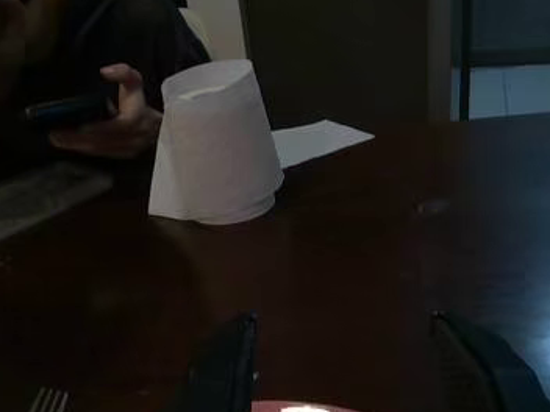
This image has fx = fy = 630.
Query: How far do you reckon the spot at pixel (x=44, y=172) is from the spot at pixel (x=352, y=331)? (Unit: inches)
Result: 17.4 in
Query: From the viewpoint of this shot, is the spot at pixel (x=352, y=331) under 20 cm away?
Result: no
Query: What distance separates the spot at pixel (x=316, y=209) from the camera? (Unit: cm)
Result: 51.1 cm
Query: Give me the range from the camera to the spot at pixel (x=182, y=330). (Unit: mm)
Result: 386 mm
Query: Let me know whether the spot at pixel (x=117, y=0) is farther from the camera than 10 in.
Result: yes
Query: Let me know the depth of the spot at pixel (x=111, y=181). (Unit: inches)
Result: 24.7 in
